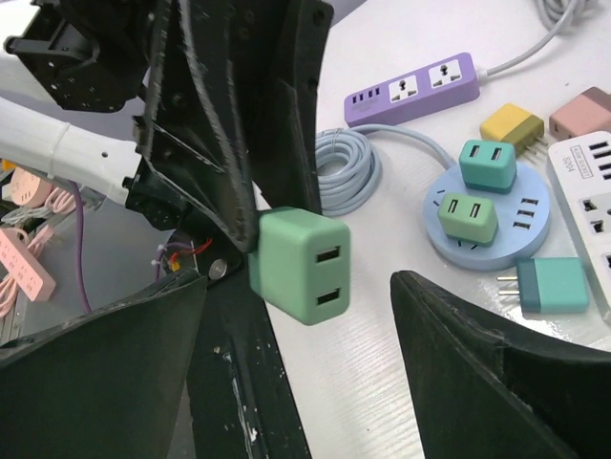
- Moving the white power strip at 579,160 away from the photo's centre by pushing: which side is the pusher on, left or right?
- Left
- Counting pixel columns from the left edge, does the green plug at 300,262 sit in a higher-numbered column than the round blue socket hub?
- No
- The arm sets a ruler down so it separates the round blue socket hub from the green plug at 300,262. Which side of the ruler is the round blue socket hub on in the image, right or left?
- Right
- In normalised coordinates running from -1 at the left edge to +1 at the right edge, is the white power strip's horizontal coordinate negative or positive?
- Positive
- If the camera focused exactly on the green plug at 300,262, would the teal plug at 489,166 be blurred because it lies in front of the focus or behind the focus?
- Behind the focus
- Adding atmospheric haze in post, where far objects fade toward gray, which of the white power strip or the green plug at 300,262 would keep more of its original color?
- The green plug
